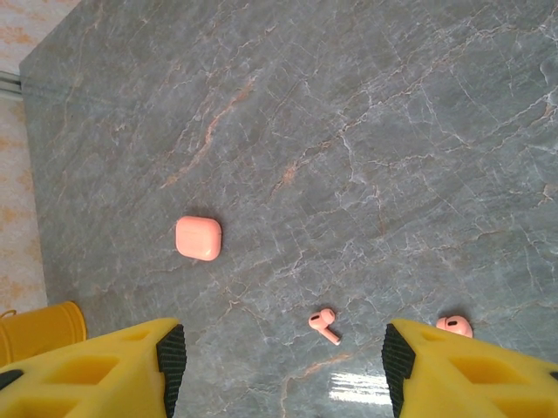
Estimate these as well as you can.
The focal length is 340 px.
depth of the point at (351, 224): 0.29 m
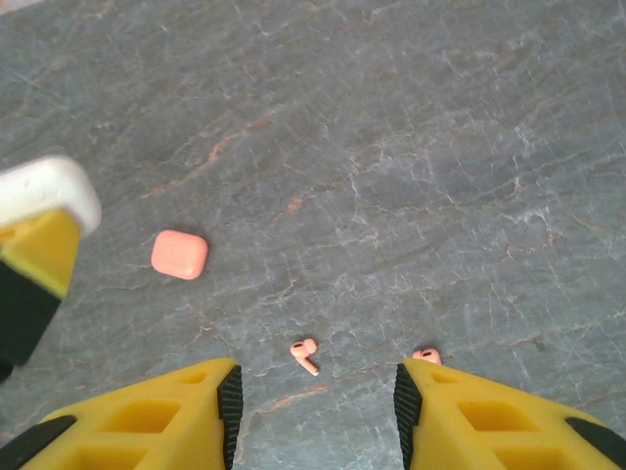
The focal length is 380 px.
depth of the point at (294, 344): 0.33 m
